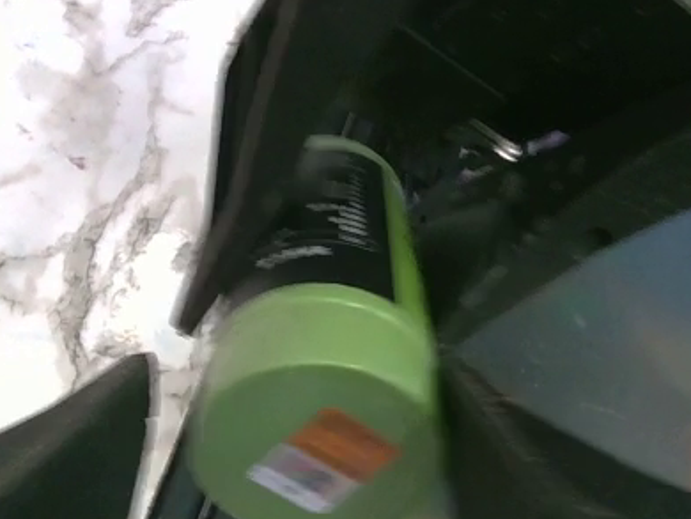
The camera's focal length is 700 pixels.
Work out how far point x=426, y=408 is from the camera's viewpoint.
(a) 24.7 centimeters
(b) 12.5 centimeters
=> b
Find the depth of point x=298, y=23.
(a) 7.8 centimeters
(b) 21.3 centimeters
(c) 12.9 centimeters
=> c
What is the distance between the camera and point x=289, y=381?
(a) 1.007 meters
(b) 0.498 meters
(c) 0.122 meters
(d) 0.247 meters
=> c
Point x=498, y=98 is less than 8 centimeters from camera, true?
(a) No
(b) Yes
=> a
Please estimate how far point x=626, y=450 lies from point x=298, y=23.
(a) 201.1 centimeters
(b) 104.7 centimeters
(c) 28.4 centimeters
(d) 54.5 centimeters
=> d
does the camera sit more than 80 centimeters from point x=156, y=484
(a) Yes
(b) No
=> b
